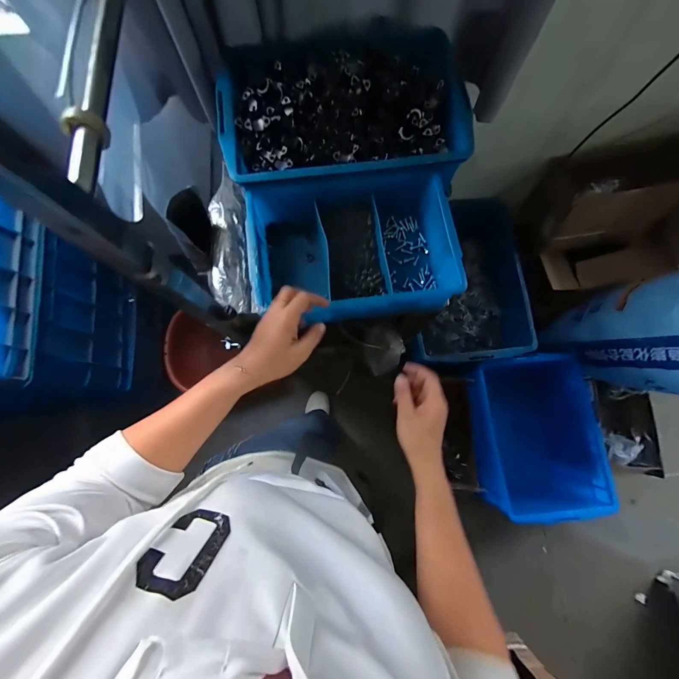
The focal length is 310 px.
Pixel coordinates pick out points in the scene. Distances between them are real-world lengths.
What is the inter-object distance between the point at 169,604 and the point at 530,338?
1.281 meters

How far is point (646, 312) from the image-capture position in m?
0.923

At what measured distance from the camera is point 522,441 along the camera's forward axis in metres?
1.567

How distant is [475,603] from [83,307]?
3.812 feet

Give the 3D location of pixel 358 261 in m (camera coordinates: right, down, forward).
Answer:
(0.035, -0.147, 0.582)

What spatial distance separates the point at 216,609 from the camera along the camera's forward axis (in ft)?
0.549

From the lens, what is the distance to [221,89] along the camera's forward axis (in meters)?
0.569

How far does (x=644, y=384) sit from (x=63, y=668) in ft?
4.654

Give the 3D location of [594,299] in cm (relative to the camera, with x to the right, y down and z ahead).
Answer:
(90.5, -14.0, 109.4)

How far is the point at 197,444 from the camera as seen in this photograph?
0.381 m

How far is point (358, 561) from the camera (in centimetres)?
23.9

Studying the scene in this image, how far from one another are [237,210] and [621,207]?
1.283 m

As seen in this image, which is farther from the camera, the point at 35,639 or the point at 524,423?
the point at 524,423

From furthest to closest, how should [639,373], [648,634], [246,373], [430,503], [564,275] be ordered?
[648,634], [564,275], [639,373], [430,503], [246,373]

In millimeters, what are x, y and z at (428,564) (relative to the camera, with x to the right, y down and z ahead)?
(108, 273, 375)

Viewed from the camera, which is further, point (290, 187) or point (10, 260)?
point (10, 260)

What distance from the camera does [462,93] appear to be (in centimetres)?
54.9

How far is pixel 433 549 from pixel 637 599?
178.6cm

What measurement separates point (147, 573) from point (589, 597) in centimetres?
208.8

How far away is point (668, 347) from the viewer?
2.823ft

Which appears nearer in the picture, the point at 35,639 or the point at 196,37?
the point at 35,639

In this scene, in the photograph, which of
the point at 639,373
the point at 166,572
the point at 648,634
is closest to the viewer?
the point at 166,572

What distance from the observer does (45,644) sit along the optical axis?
0.438 feet
